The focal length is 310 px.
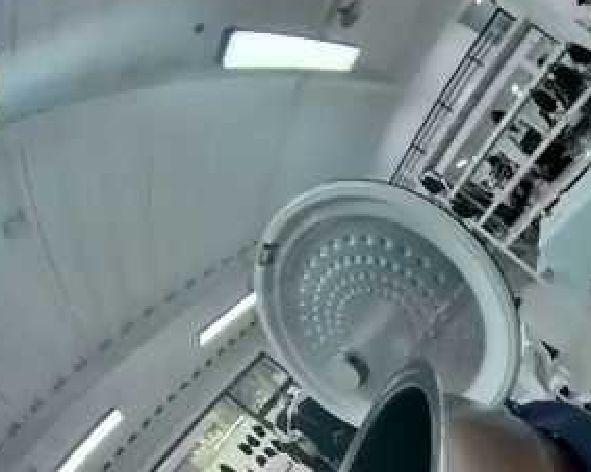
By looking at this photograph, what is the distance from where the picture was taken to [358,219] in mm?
255

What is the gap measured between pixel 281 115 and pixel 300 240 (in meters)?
2.688

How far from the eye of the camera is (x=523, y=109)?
2.443 metres

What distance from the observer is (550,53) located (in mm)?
2213

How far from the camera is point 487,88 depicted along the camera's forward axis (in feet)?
9.256

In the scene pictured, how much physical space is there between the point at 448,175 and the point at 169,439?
188.41 inches

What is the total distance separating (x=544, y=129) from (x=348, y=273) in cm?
327.5

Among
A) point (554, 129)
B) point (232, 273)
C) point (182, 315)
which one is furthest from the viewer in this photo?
point (232, 273)

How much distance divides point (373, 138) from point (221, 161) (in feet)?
7.769

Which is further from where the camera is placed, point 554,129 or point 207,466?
point 207,466

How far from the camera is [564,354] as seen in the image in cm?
141.7

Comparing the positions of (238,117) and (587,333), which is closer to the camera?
(587,333)

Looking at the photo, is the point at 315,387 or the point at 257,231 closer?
the point at 315,387

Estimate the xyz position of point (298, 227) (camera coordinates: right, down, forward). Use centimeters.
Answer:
(0.3, -0.7, 28.8)

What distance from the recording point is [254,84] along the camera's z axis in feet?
7.122

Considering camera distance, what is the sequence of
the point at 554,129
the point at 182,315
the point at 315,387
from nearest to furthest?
the point at 315,387 → the point at 554,129 → the point at 182,315

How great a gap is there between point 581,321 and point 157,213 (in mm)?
3110

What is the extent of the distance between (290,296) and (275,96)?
99.06 inches

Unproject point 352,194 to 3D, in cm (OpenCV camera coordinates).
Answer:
(4.1, -3.2, 24.3)

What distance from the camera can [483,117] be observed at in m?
2.935

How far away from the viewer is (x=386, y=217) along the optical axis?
23.6 centimetres

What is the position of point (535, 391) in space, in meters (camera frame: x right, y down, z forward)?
(0.948, 0.611, 0.904)

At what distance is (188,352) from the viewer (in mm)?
3739
